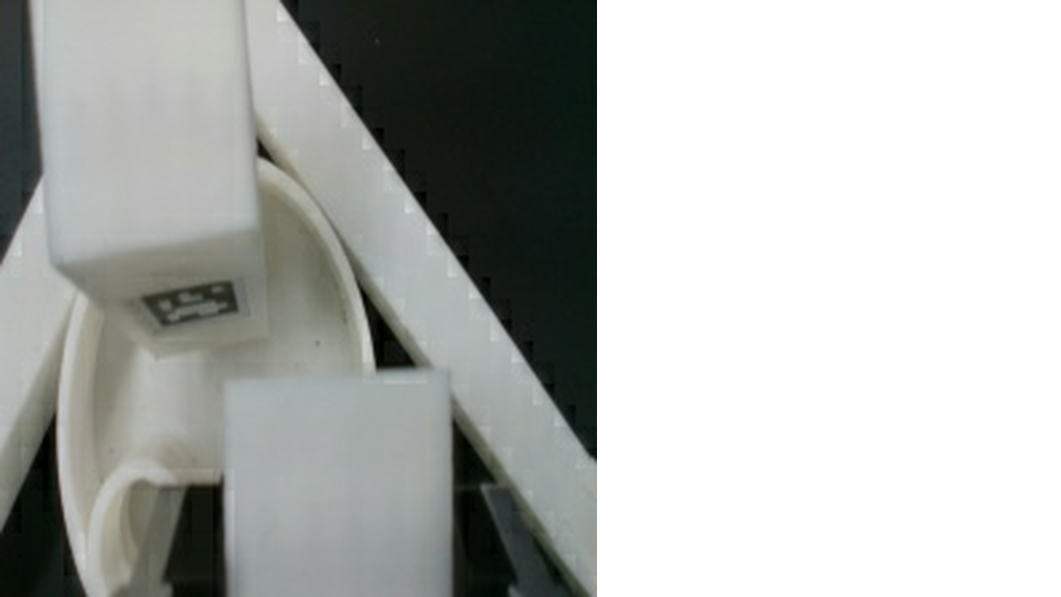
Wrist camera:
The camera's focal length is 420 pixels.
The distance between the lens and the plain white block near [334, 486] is 7.4 centimeters.
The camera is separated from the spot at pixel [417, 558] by 7.4 centimeters.
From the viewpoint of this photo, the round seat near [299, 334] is 15.5 centimeters away.
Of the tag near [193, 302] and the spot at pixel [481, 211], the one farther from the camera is the spot at pixel [481, 211].
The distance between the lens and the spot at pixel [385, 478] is 7.4 centimeters.
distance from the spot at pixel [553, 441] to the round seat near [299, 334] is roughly 8.7 centimeters
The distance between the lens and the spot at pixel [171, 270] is 8.1 centimeters.
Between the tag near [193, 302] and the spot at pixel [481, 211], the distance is 12.1 centimeters.
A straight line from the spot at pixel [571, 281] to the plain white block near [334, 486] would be 14.4 centimeters long.
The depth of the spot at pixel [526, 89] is 16.9 centimeters.
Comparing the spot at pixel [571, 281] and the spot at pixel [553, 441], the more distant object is the spot at pixel [571, 281].
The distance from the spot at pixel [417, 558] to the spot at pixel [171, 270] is 5.4 centimeters.
